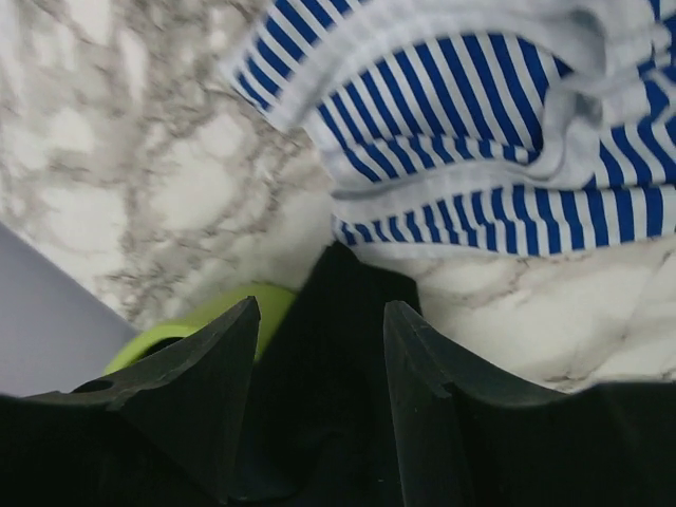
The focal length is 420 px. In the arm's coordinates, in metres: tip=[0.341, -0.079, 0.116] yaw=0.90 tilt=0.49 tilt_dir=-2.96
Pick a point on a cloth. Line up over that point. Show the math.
Cloth: at (318, 446)
Spot straight below the gripper: (383, 220)
Offset right in the picture ≈ -0.002 m
Offset up in the picture ≈ -0.076 m
Picture right, in the arm's axes = (cos(yaw), sin(yaw)) = (cos(0.90), sin(0.90)) = (0.622, 0.783)
Picture up, in the arm's axes = (-sin(yaw), cos(yaw)) = (-0.783, 0.622)
Move = offset right · picture right + offset up · picture up = -0.002 · (0.622, 0.783) + (-0.076) · (-0.783, 0.622) = (0.058, -0.049) m
New position = tip + move = (0.341, -0.079) + (0.058, -0.049) = (0.399, -0.128) m
Length of the move = √(0.058² + (-0.049)²) = 0.076 m
Lined up before the move (within 0.02 m)? 0.076 ≥ 0.02, so no
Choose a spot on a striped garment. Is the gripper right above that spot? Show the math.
Striped garment: at (472, 124)
Spot straight below the gripper: (383, 220)
Offset right in the picture ≈ 0.034 m
Offset up in the picture ≈ 0.047 m
Picture right, in the arm's axes = (cos(yaw), sin(yaw)) = (cos(0.90), sin(0.90)) = (0.622, 0.783)
Picture up, in the arm's axes = (-sin(yaw), cos(yaw)) = (-0.783, 0.622)
Move = offset right · picture right + offset up · picture up = 0.034 · (0.622, 0.783) + 0.047 · (-0.783, 0.622) = (-0.016, 0.056) m
New position = tip + move = (0.341, -0.079) + (-0.016, 0.056) = (0.325, -0.023) m
Length of the move = √((-0.016)² + 0.056²) = 0.058 m
Lined up (within 0.02 m)? 0.058 ≥ 0.02, so no
